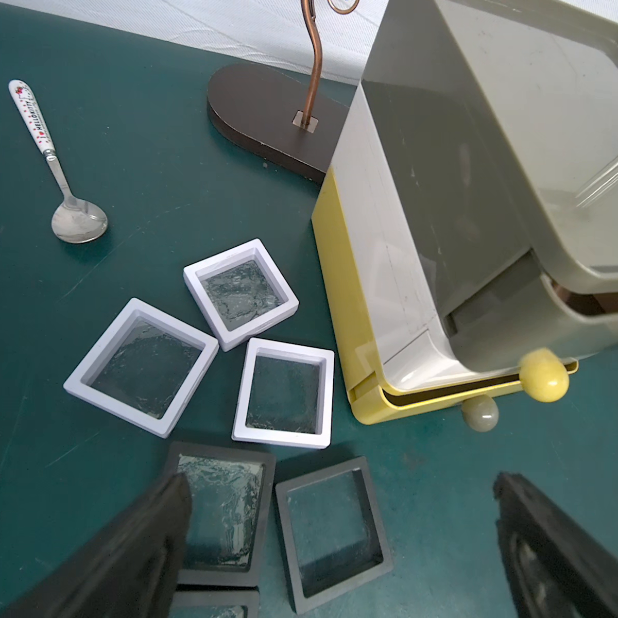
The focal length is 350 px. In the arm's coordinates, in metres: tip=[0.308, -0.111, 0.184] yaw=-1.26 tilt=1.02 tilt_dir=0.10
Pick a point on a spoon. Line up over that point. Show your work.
Spoon: pixel (78, 217)
Spot straight below the gripper: (268, 505)
Gap right in the image: about -0.164 m
Gap up in the image: about 0.181 m
Image right, in the arm's axes = (cos(yaw), sin(yaw)) = (cos(-1.26), sin(-1.26)) = (0.306, -0.952)
Image up, in the arm's axes = (-sin(yaw), cos(yaw)) = (0.952, 0.306)
Move = gap right * image right + gap up * image up = -0.164 * (0.306, -0.952) + 0.181 * (0.952, 0.306) = (0.122, 0.212) m
New position = tip + move = (0.308, -0.111) + (0.122, 0.212) = (0.430, 0.101) m
Length of the move = sqrt(0.122^2 + 0.212^2) = 0.245 m
Lined up before moving (within 0.02 m)? 0.245 >= 0.02, so no
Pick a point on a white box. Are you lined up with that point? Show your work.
White box: pixel (140, 316)
Spot straight below the gripper: (268, 505)
Gap right in the image: about -0.103 m
Gap up in the image: about 0.113 m
Image right, in the arm's axes = (cos(yaw), sin(yaw)) = (cos(-1.26), sin(-1.26)) = (0.306, -0.952)
Image up, in the arm's axes = (-sin(yaw), cos(yaw)) = (0.952, 0.306)
Move = gap right * image right + gap up * image up = -0.103 * (0.306, -0.952) + 0.113 * (0.952, 0.306) = (0.076, 0.133) m
New position = tip + move = (0.308, -0.111) + (0.076, 0.133) = (0.384, 0.022) m
Length of the move = sqrt(0.076^2 + 0.133^2) = 0.153 m
Lined up (within 0.02 m)? 0.153 >= 0.02, so no
